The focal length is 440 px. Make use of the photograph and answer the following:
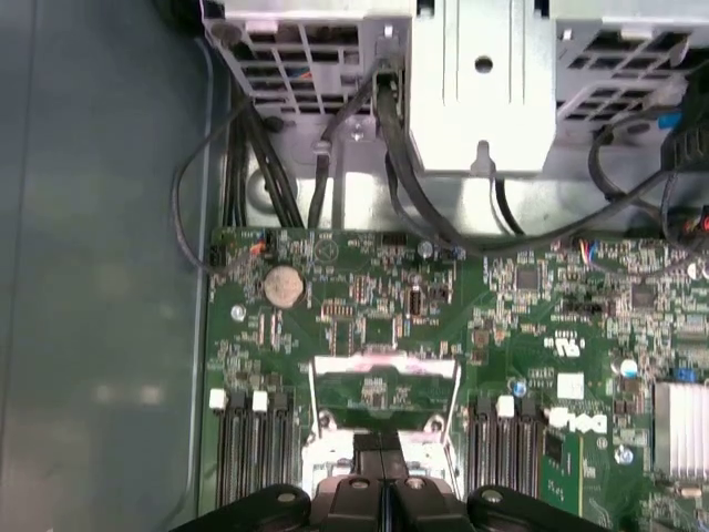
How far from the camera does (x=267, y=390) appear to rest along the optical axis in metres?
0.222

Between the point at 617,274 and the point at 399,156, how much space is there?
140 millimetres

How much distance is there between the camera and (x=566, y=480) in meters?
0.190

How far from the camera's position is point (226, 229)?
0.229 m

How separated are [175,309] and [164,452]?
62 millimetres

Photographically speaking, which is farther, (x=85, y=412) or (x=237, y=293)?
(x=237, y=293)

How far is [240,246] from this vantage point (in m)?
0.227

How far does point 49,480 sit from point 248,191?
0.164 metres

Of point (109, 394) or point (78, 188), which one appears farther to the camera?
point (109, 394)

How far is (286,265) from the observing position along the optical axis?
22.3 centimetres

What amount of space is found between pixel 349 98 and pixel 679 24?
0.428 ft

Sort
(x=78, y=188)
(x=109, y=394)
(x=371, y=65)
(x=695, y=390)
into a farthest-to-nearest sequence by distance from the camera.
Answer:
(x=695, y=390), (x=371, y=65), (x=109, y=394), (x=78, y=188)

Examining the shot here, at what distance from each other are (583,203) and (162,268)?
0.213m

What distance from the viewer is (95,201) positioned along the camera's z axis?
133 mm

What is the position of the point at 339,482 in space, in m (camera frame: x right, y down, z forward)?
(-0.003, 0.052, 0.108)

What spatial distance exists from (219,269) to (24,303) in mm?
106

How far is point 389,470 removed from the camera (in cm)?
12.2

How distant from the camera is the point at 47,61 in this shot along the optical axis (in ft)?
0.363

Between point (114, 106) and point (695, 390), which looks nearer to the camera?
point (114, 106)

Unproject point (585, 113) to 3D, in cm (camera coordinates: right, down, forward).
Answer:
(11.9, -8.0, 22.2)

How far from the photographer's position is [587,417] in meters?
0.217

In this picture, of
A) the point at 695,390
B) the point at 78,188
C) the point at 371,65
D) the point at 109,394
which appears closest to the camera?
the point at 78,188

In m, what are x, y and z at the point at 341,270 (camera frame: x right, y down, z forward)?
(-0.005, 0.000, 0.225)
